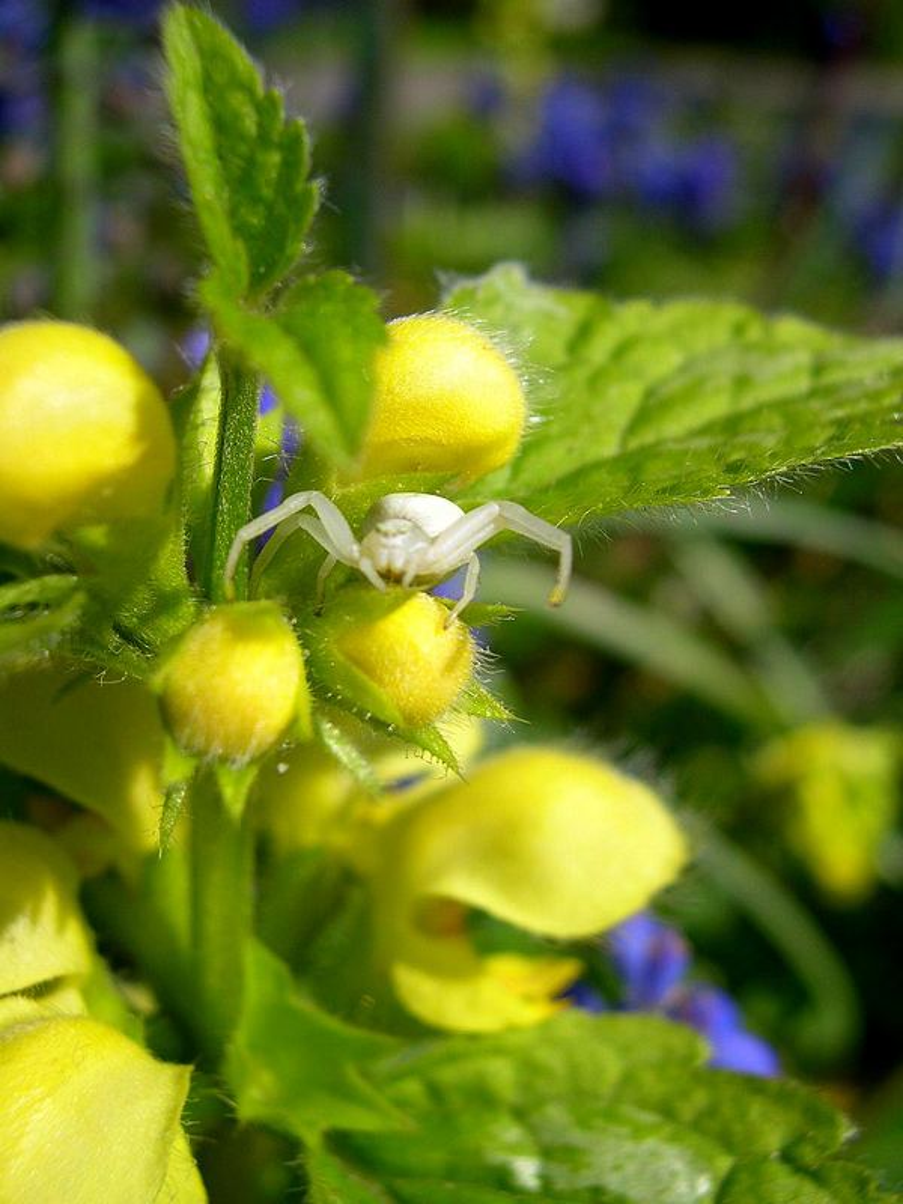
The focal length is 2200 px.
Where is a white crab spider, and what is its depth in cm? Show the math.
Pixel: (402, 541)
Endpoints: (237, 535), (568, 544)
Span in pixels = √((568 - 237)² + (544 - 535)²) = 331 px
Real span ≈ 1.0 cm
Depth = focal length × real span / span in pixels = 2200 × 1.0 / 331 = 6.6 cm
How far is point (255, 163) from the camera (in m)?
0.066
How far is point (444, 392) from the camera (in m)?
0.071
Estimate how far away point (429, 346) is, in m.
0.071
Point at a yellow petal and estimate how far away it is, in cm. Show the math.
Pixel: (539, 845)
Endpoints: (389, 845), (684, 842)
Span in pixels = √((684 - 389)² + (845 - 842)²) = 295 px
Real span ≈ 1.1 cm
Depth = focal length × real span / span in pixels = 2200 × 1.1 / 295 = 8.2 cm
